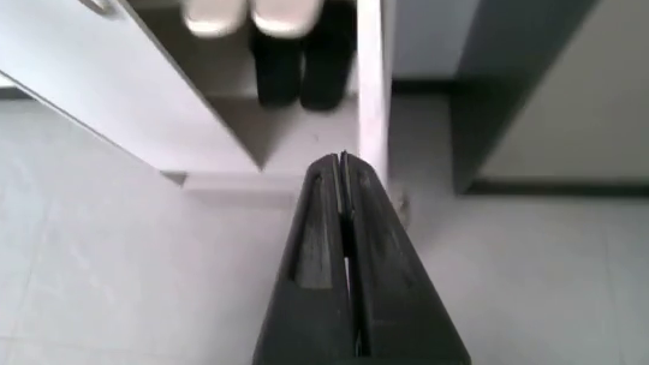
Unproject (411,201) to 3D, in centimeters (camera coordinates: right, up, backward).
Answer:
(21.9, -4.7, -101.2)

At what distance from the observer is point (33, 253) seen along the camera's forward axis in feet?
3.781

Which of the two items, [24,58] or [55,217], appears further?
[55,217]

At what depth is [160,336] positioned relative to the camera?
1030 mm

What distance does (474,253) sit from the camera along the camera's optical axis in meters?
0.969

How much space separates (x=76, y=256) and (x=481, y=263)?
1.124m

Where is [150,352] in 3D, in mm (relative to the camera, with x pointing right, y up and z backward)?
(-465, -455, -1022)

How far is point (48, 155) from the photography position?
124.7cm

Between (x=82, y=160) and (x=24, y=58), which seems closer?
(x=24, y=58)

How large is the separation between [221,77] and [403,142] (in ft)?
1.716

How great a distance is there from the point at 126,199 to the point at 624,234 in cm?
131.9

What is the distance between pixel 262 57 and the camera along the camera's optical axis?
2.436 feet

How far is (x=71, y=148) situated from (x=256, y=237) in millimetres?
708

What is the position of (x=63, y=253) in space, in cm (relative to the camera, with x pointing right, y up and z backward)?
(-78.1, -21.3, -113.4)

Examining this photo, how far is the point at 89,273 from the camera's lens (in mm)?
1103

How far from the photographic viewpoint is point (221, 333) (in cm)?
101.3

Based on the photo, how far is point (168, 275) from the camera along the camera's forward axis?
41.94 inches

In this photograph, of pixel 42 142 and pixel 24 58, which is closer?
pixel 24 58

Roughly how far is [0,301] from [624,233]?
1696 mm

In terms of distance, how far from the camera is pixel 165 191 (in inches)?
44.86

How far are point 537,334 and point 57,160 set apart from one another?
146.3cm
